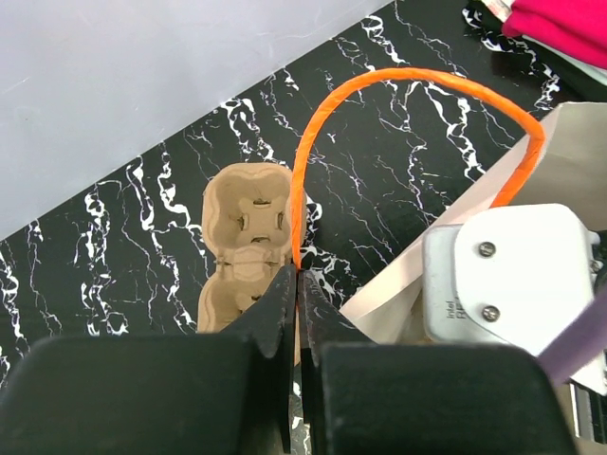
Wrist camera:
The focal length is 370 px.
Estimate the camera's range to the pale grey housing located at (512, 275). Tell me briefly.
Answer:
11.0 cm, roughly.
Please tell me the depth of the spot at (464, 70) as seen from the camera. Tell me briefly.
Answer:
It's 44.9 cm away.
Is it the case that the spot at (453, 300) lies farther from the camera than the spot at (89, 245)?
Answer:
No
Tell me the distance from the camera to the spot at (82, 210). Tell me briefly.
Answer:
Roughly 51.0 cm from the viewpoint.
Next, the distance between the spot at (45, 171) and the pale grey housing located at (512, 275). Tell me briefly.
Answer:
About 52.7 cm apart.
